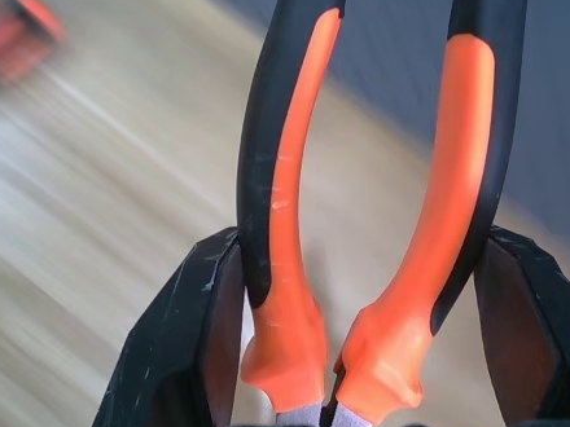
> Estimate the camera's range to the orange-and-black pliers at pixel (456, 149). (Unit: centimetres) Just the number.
9.7
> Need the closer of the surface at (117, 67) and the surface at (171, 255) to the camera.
surface at (171, 255)
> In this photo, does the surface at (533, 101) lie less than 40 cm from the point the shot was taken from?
Yes
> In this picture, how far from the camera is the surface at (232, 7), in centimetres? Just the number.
29.4
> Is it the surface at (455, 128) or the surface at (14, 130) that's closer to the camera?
surface at (455, 128)
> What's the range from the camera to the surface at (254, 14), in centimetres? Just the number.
28.8
